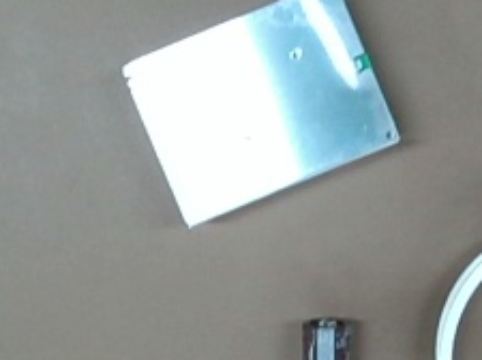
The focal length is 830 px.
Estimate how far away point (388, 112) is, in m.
0.467
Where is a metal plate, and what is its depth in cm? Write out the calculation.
Pixel: (266, 101)
Edges: (155, 145), (370, 59)
Size in the image = sqrt((370 - 155)^2 + (145 - 59)^2) = 232 px
True size: about 13.0 cm
Depth = focal length * true size / size in the image = 830 * 13.0 / 232 = 46.5 cm
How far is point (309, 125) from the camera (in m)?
0.468
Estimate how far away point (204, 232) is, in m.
0.508
